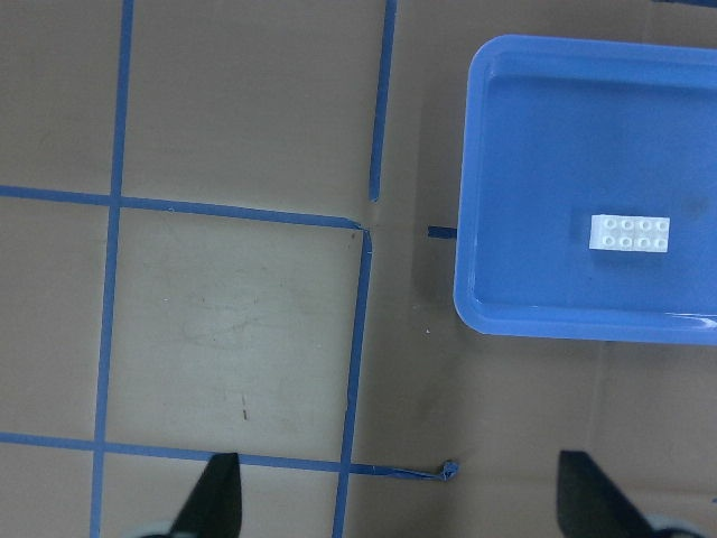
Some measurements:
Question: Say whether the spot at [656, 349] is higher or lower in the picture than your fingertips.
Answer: higher

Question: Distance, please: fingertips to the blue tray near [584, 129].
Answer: 433 mm

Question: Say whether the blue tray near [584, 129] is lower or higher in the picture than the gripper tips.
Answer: higher

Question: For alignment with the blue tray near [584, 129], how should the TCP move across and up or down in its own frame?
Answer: 196 mm right / 153 mm up

